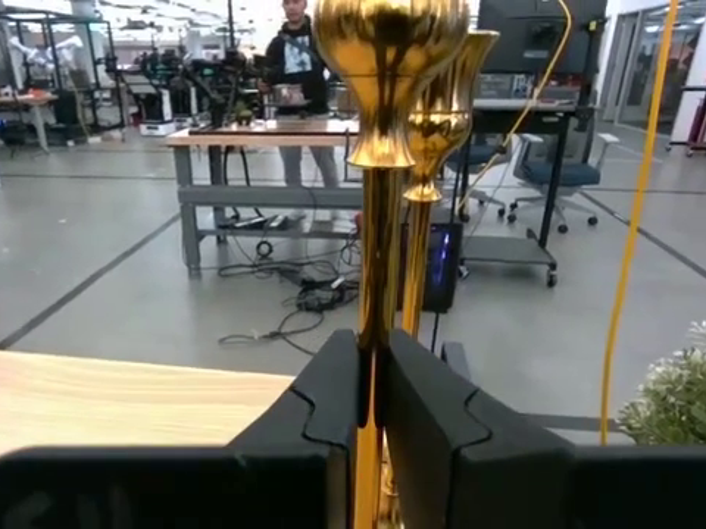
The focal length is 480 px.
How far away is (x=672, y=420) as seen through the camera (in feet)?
0.865

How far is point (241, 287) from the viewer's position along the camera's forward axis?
8.607ft

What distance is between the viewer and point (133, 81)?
5484 mm

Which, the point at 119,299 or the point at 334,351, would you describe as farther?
the point at 119,299

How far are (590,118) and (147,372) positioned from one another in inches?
111.40

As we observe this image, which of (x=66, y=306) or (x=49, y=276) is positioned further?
(x=49, y=276)

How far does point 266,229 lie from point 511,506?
9.278 ft

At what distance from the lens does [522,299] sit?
8.516ft

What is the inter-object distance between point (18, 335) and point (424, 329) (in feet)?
6.221

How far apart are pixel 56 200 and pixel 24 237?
0.993 metres

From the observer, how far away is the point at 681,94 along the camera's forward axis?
5911mm

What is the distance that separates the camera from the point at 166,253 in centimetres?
301.9

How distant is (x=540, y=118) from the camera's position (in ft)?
8.400

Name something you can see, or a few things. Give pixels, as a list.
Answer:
- gold candlestick holder [369, 265]

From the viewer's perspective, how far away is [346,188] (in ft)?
8.338

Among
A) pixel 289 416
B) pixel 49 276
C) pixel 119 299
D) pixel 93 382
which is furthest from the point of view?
pixel 49 276

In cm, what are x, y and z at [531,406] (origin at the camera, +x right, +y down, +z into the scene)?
(65.2, 52.2, 178.8)

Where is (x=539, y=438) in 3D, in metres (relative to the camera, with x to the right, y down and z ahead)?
(0.023, 0.022, 0.060)
